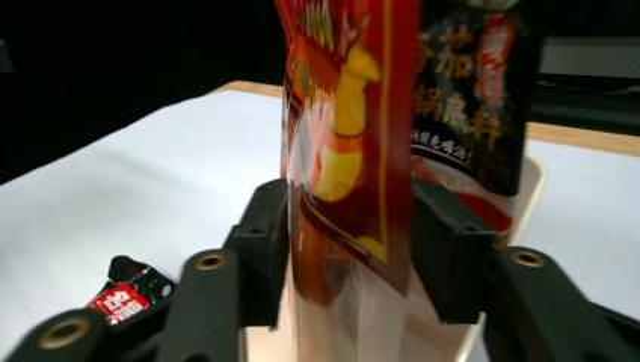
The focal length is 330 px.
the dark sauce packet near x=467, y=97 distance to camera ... 14.4 cm
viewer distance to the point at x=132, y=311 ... 24.1 cm
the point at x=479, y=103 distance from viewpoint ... 13.9 cm
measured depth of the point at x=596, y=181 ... 28.7 cm
